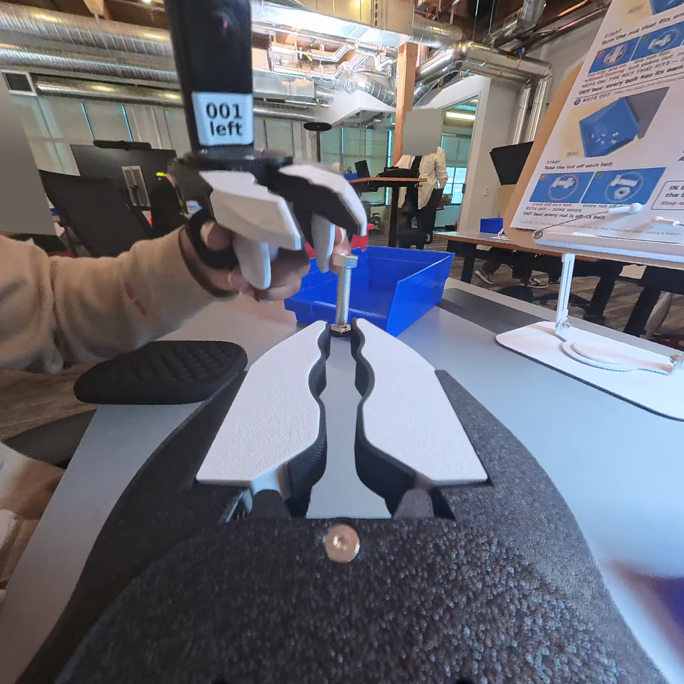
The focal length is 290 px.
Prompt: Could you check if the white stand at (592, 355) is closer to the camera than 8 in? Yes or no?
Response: No

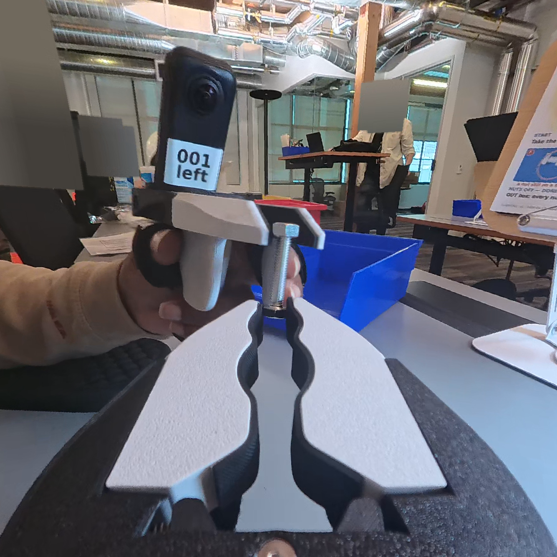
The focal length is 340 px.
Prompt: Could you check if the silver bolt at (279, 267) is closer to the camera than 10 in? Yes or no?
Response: Yes

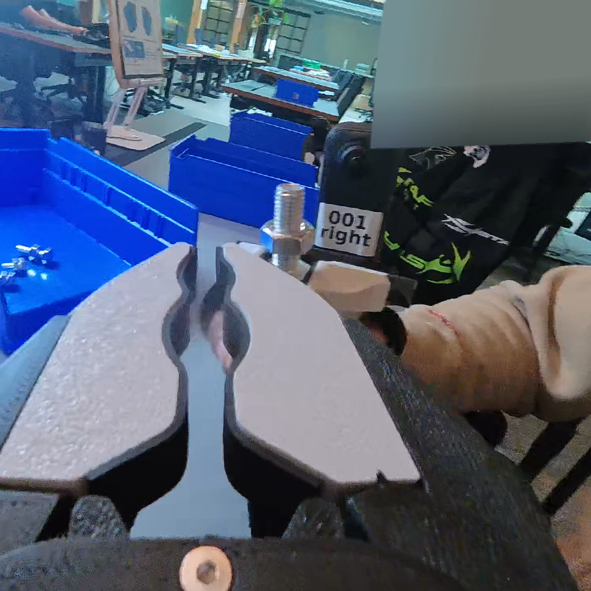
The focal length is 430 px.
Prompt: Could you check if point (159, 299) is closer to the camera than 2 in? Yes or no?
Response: No

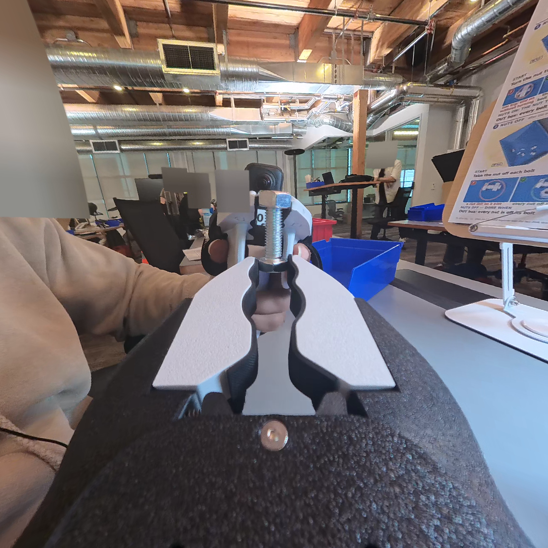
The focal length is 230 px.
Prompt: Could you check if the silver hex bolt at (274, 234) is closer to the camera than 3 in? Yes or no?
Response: No

